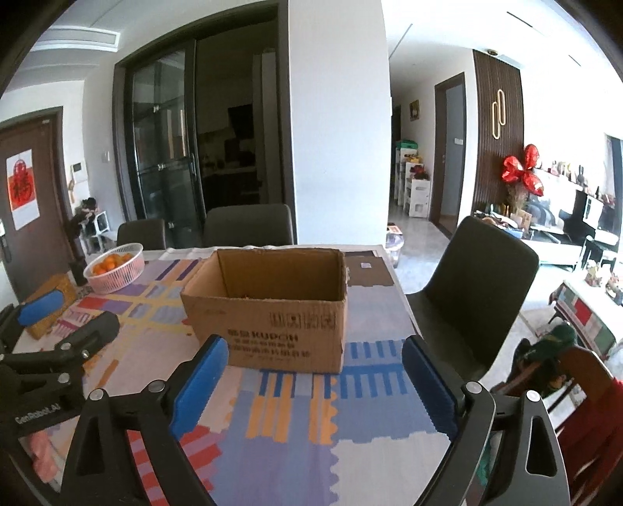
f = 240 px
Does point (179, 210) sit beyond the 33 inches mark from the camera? Yes
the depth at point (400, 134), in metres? 4.189 metres
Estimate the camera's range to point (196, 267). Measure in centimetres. 69.3 centimetres
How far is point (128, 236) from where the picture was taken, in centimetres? 87.9 centimetres
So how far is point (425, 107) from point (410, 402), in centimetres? 405.6 centimetres
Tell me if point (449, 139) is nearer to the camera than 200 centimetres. No
